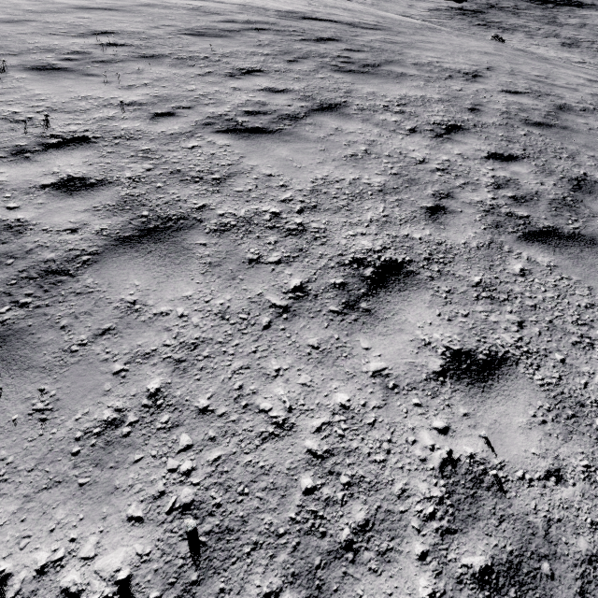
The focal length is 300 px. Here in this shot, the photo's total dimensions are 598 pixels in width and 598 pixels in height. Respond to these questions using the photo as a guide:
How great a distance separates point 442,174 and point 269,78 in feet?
13.8

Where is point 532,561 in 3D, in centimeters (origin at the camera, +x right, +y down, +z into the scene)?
(123, 138, 157)

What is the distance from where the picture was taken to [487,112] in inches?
236

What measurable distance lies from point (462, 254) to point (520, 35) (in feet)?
210

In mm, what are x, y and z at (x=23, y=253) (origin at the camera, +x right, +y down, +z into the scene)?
(-2301, -379, 2500)

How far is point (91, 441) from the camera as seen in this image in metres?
1.71

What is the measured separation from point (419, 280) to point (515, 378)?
1.07 m

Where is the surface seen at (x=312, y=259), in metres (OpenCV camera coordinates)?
(0.13, -0.37, 2.81)

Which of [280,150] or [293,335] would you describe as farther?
[280,150]

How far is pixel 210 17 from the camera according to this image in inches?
361

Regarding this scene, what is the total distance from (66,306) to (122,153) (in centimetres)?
232

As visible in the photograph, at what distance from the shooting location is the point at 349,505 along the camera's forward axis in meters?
1.63

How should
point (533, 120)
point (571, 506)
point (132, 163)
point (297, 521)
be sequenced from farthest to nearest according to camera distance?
point (533, 120) → point (132, 163) → point (571, 506) → point (297, 521)

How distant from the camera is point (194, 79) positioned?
5.58 m

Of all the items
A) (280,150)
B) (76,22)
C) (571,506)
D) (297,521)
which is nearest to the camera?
(297,521)

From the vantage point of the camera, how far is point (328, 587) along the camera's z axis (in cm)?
142

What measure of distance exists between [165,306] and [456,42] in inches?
590

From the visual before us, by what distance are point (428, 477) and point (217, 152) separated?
4051mm

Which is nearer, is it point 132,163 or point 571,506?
point 571,506

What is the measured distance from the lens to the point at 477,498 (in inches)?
68.0

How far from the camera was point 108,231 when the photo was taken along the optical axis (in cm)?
276

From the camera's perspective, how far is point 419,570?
150cm

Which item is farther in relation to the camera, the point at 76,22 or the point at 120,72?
the point at 76,22
